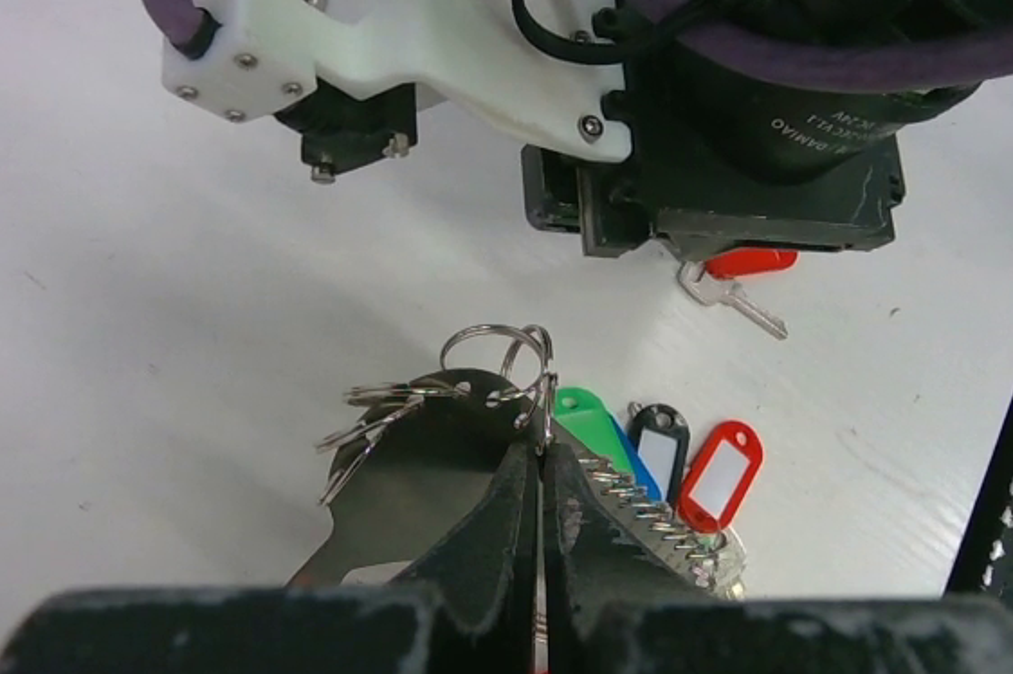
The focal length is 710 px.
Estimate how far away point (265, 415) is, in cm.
21.9
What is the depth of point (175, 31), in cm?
10.5
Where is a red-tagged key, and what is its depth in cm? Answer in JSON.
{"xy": [727, 465], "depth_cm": 26.1}
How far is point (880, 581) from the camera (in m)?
0.272
